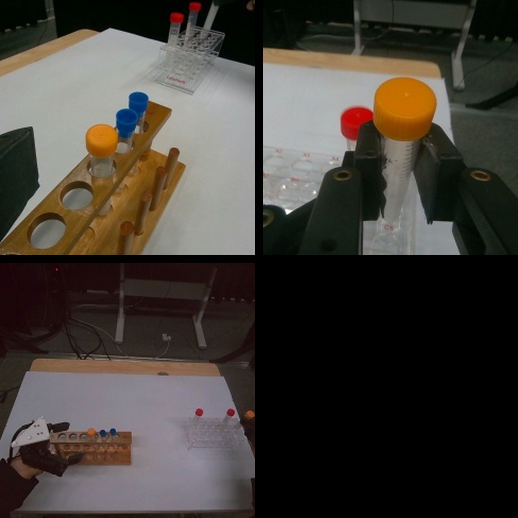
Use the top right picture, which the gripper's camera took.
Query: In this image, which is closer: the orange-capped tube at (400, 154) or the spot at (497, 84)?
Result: When the orange-capped tube at (400, 154) and the spot at (497, 84) are compared by distance to the camera, the closer is the orange-capped tube at (400, 154).
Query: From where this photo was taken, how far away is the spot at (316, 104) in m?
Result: Along the camera's viewing axis, the spot at (316, 104) is 0.34 metres out.
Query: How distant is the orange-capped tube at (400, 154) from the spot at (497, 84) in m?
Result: In the real scene, the spot at (497, 84) and the orange-capped tube at (400, 154) are separated by 1.66 metres, point to point.
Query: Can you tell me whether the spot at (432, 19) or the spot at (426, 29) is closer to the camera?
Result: Between the spot at (432, 19) and the spot at (426, 29), the one that comes first in depth is the spot at (432, 19).
